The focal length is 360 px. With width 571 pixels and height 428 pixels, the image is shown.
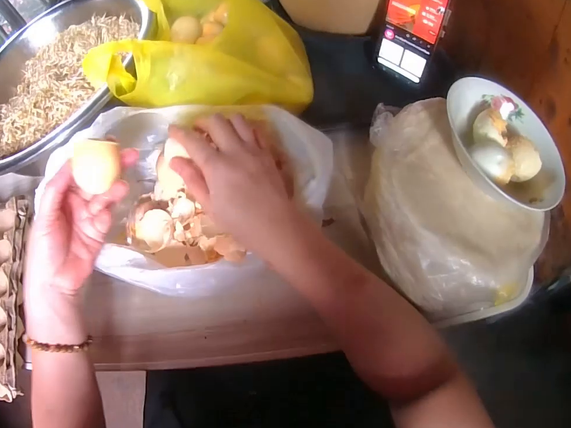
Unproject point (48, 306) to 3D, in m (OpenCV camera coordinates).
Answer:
(-0.209, 0.083, 0.262)

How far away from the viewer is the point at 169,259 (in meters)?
0.378

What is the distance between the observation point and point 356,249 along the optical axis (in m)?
0.413

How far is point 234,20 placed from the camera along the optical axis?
0.363m

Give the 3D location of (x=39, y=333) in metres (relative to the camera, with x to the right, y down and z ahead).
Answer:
(-0.225, 0.111, 0.262)

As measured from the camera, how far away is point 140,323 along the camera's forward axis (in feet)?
1.226

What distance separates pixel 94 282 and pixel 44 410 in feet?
0.586

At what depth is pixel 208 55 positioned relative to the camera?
1.143ft

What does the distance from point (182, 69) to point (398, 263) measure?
11.29 inches

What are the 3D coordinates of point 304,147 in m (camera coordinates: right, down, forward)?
(0.020, -0.066, 0.354)

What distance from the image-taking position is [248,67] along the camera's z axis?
14.87 inches

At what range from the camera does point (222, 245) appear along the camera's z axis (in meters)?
0.342

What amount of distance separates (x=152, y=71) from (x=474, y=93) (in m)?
0.330

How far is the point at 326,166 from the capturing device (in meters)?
0.347

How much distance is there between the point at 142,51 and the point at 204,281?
237 mm

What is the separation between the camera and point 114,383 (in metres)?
1.044

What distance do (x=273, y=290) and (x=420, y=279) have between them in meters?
0.152
